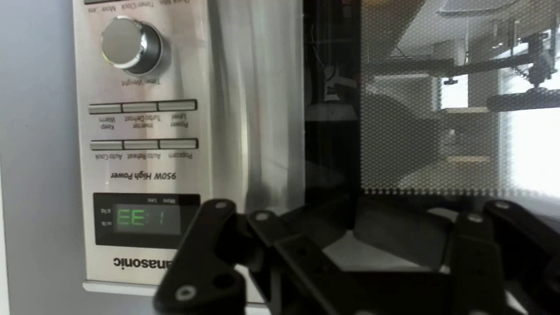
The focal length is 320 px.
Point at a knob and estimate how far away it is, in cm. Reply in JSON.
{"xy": [131, 40], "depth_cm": 16.2}
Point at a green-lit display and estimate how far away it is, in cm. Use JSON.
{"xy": [145, 219], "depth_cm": 18.1}
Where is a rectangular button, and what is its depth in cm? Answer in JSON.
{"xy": [176, 143], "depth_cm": 17.3}
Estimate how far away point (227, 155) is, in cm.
16.8
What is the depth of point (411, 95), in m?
0.160
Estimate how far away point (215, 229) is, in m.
0.111
